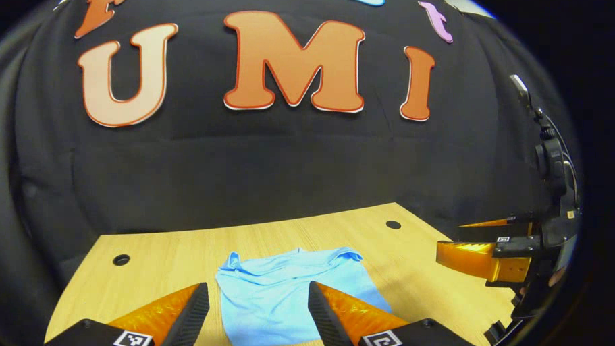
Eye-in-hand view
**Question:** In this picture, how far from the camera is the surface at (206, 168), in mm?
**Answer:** 515

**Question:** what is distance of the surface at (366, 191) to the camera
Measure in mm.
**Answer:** 742

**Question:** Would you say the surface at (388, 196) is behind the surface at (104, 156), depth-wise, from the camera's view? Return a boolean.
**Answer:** True

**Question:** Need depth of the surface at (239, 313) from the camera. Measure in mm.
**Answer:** 313

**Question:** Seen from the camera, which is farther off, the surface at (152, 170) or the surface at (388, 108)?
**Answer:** surface at (388, 108)

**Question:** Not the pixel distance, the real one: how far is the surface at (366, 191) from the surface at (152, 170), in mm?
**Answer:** 679

